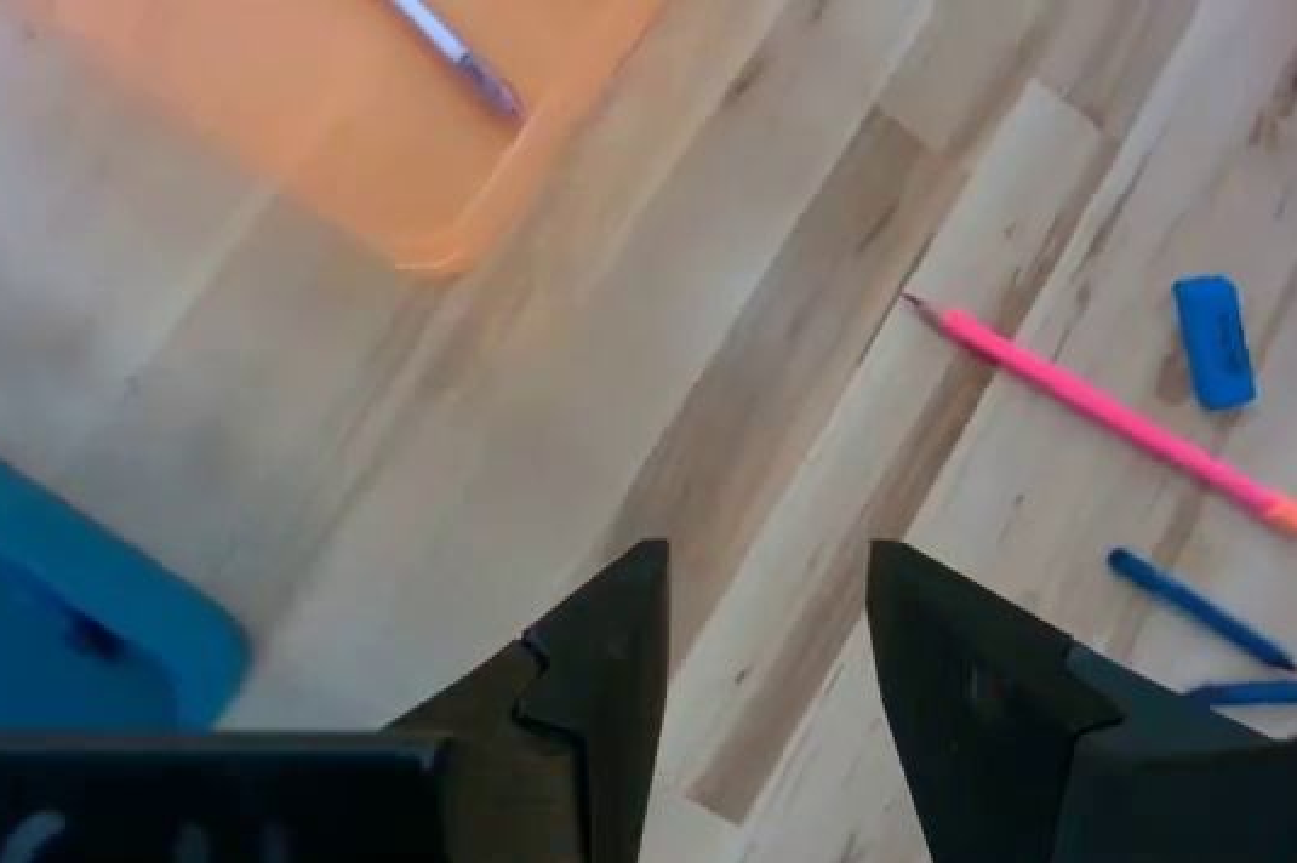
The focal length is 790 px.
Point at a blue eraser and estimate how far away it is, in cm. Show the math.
Pixel: (1203, 294)
Endpoints: (1201, 276), (1228, 409)
Apparent size = sqrt((1228 - 1201)^2 + (409 - 276)^2) = 136 px
True size ≈ 5.2 cm
Depth = focal length * true size / apparent size = 790 * 5.2 / 136 = 30.2 cm
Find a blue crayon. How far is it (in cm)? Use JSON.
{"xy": [1128, 566], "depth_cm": 28.5}
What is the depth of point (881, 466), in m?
0.269
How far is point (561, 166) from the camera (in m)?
0.250
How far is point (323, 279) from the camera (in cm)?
23.3
